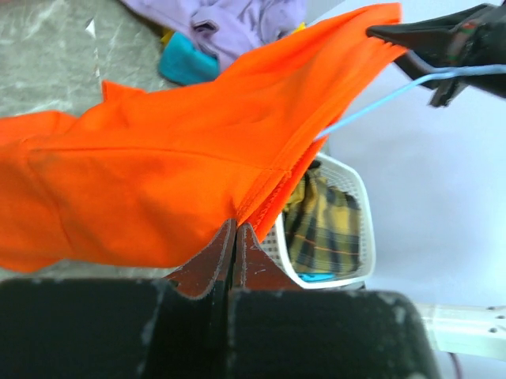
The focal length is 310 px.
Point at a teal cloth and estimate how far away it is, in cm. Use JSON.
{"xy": [183, 65], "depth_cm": 42.6}
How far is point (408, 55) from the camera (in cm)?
29.4
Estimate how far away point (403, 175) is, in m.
0.731
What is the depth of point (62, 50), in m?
0.351
